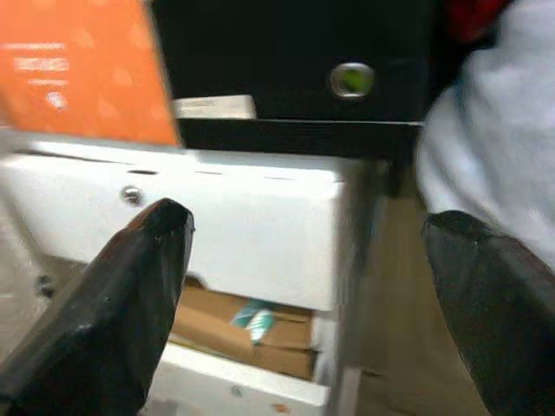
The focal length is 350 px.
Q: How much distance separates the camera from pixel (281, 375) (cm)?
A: Roughly 49.2 cm.
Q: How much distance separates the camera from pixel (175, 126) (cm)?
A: Roughly 32.5 cm.
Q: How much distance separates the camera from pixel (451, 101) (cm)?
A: Roughly 31.0 cm.
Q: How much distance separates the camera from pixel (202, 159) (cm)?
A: Roughly 34.4 cm.
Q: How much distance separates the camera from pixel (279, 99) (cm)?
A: Roughly 28.4 cm.
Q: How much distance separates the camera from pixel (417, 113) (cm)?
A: Roughly 26.6 cm.
